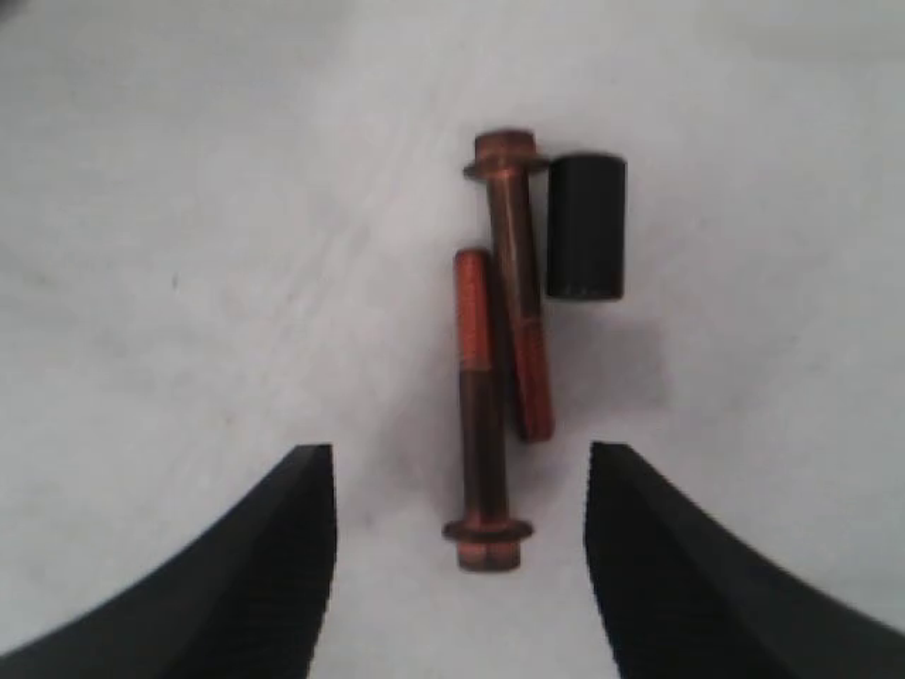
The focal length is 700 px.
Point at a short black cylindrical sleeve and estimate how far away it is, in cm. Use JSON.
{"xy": [587, 227], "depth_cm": 15.7}
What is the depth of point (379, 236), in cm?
17.0
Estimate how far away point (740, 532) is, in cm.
17.2
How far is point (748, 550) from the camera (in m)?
0.083
